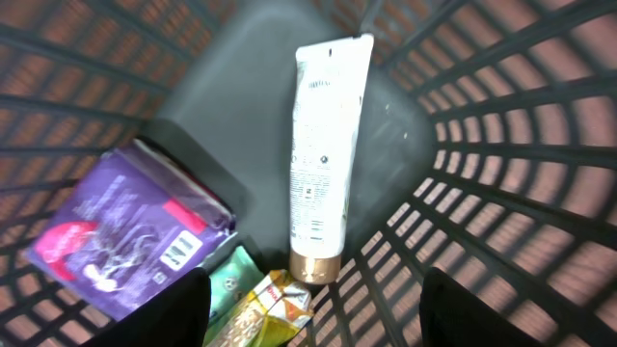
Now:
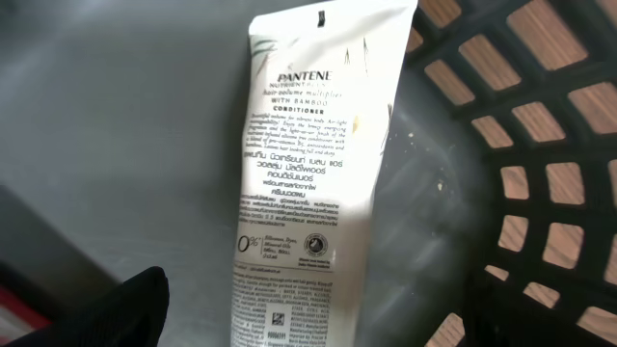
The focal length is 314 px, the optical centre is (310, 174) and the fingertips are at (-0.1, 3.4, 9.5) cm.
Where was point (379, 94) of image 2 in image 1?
[353, 91]
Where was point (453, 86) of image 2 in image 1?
[405, 79]
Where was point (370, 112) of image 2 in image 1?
[348, 101]
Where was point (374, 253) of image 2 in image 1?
[366, 173]
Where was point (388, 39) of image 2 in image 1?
[358, 62]
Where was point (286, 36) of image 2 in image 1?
[313, 62]
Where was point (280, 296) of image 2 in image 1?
[309, 181]
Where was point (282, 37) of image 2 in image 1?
[311, 63]
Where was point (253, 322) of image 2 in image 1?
[298, 192]
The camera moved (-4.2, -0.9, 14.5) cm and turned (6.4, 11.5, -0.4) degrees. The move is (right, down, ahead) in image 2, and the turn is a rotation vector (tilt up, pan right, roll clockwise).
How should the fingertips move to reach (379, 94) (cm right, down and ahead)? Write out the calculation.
In image 1: (353, 91)
Lens distortion: small
With the camera's turn undone = (353, 91) rotated by (-6.4, -11.5, 0.4) degrees = (290, 128)
Shift in x = 290 - 379 = -89 px
Pixels from centre = 290 - 310 = -20 px
Depth = (focal length × move right - pixels from centre × move ahead) / shift = (314 × (-4.2) - (-20) × 14.5) / (-89) = (-1318.8 - (-290)) / (-89) = -1028.8 / (-89) = 11.6 cm
Right of the camera = (x - centre x) × depth / focal length = (379 - 310) × 11.6 / 314 = 2.5 cm
Down from the camera = (y - centre y) × depth / focal length = (94 - 174) × 11.6 / 314 = -3.0 cm
Offset = (right, down, depth) - fingertips = (2.5, -3.0, 11.6) - (-0.1, 3.4, 9.5) = (2.6, -6.4, 2.1) cm
Between the fingers? no
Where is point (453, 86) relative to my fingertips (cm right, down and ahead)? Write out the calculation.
In image 1: (405, 79)
Lens distortion: small
With the camera's turn undone = (405, 79) rotated by (-6.4, -11.5, 0.4) degrees = (338, 120)
Shift in x = 338 - 453 = -115 px
Pixels from centre = 338 - 310 = 28 px
Depth = (focal length × move right - pixels from centre × move ahead) / shift = (314 × (-4.2) - 28 × 14.5) / (-115) = (-1318.8 - 406) / (-115) = -1724.8 / (-115) = 15.0 cm
Right of the camera = (x - centre x) × depth / focal length = (453 - 310) × 15.0 / 314 = 6.8 cm
Down from the camera = (y - centre y) × depth / focal length = (86 - 174) × 15.0 / 314 = -4.2 cm
Offset = (right, down, depth) - fingertips = (6.8, -4.2, 15.0) - (-0.1, 3.4, 9.5) = (6.9, -7.6, 5.5) cm
Between the fingers? no
